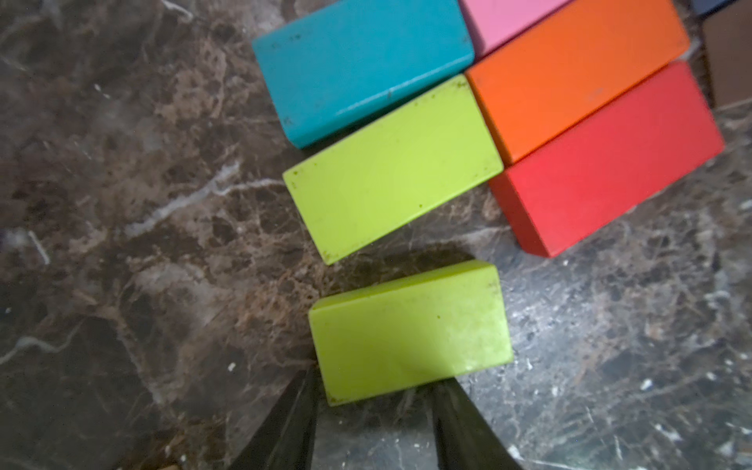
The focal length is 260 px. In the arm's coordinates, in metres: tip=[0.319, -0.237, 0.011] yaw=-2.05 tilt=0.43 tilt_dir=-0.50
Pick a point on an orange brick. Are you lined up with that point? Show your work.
Orange brick: at (574, 73)
Where the gripper would land: (373, 383)
Offset right in the picture ≈ 0.059 m
Offset up in the picture ≈ 0.095 m
Picture right, in the arm's axes = (cos(yaw), sin(yaw)) = (cos(-2.05), sin(-2.05)) = (-0.461, -0.887)
Picture up, in the arm's axes = (-sin(yaw), cos(yaw)) = (0.887, -0.461)
Move = offset right · picture right + offset up · picture up = 0.059 · (-0.461, -0.887) + 0.095 · (0.887, -0.461) = (0.057, -0.096) m
Goal = tip + move = (0.319, -0.237) + (0.057, -0.096) = (0.376, -0.333) m
Length of the move = √(0.057² + (-0.096)²) = 0.112 m
Lined up (within 0.02 m)? 0.112 ≥ 0.02, so no
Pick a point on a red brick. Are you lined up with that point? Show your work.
Red brick: at (610, 163)
Where the gripper would land: (373, 383)
Offset right in the picture ≈ 0.071 m
Offset up in the picture ≈ 0.071 m
Picture right, in the arm's axes = (cos(yaw), sin(yaw)) = (cos(-2.05), sin(-2.05)) = (-0.461, -0.887)
Picture up, in the arm's axes = (-sin(yaw), cos(yaw)) = (0.887, -0.461)
Move = offset right · picture right + offset up · picture up = 0.071 · (-0.461, -0.887) + 0.071 · (0.887, -0.461) = (0.030, -0.096) m
Goal = tip + move = (0.319, -0.237) + (0.030, -0.096) = (0.349, -0.333) m
Length of the move = √(0.030² + (-0.096)²) = 0.101 m
Lined up (within 0.02 m)? 0.101 ≥ 0.02, so no
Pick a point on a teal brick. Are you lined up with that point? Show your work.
Teal brick: at (363, 65)
Where the gripper would land: (373, 383)
Offset right in the picture ≈ -0.002 m
Offset up in the picture ≈ 0.098 m
Picture right, in the arm's axes = (cos(yaw), sin(yaw)) = (cos(-2.05), sin(-2.05)) = (-0.461, -0.887)
Picture up, in the arm's axes = (-sin(yaw), cos(yaw)) = (0.887, -0.461)
Move = offset right · picture right + offset up · picture up = -0.002 · (-0.461, -0.887) + 0.098 · (0.887, -0.461) = (0.088, -0.043) m
Goal = tip + move = (0.319, -0.237) + (0.088, -0.043) = (0.407, -0.280) m
Length of the move = √(0.088² + (-0.043)²) = 0.098 m
Lined up (within 0.02 m)? 0.098 ≥ 0.02, so no
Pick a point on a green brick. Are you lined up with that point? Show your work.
Green brick: at (408, 329)
Where the gripper would land: (373, 383)
Offset right in the picture ≈ 0.010 m
Offset up in the picture ≈ 0.023 m
Picture right, in the arm's axes = (cos(yaw), sin(yaw)) = (cos(-2.05), sin(-2.05)) = (-0.461, -0.887)
Picture up, in the arm's axes = (-sin(yaw), cos(yaw)) = (0.887, -0.461)
Move = offset right · picture right + offset up · picture up = 0.010 · (-0.461, -0.887) + 0.023 · (0.887, -0.461) = (0.016, -0.019) m
Goal = tip + move = (0.319, -0.237) + (0.016, -0.019) = (0.335, -0.256) m
Length of the move = √(0.016² + (-0.019)²) = 0.025 m
Lined up (within 0.02 m)? 0.025 ≥ 0.02, so no
